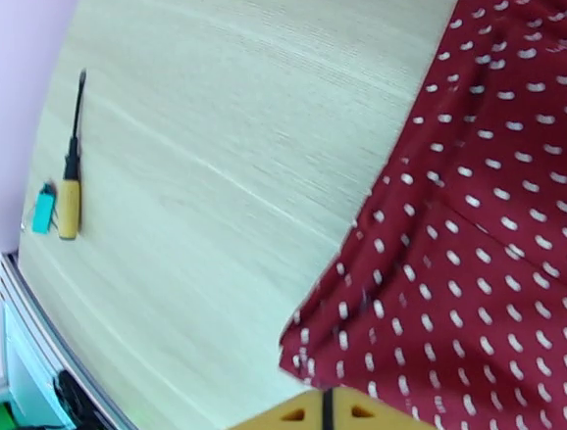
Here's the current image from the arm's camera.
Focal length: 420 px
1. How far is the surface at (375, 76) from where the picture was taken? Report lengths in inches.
Looks like 8.2 in.
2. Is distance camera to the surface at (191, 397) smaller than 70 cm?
yes
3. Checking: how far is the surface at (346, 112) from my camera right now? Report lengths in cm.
21.9 cm, roughly.
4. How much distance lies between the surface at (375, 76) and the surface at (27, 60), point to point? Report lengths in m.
Around 0.432 m.
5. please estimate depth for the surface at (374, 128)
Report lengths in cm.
It's 21.1 cm away.
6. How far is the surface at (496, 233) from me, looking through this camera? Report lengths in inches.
The surface at (496, 233) sits about 5.8 in away.
